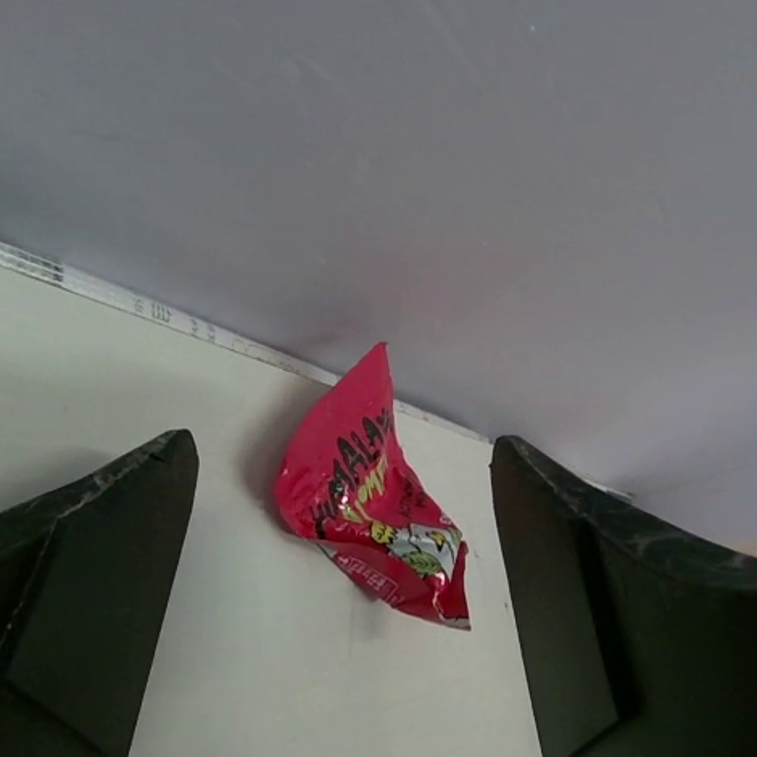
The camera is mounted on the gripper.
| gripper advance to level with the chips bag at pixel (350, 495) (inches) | 1.1 |
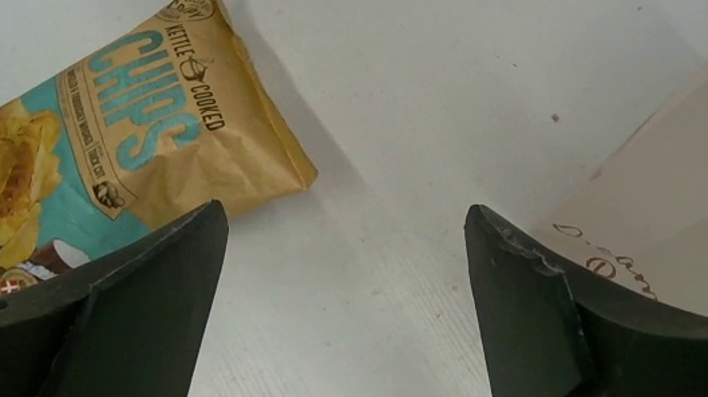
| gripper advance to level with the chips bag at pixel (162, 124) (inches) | 5.5 |
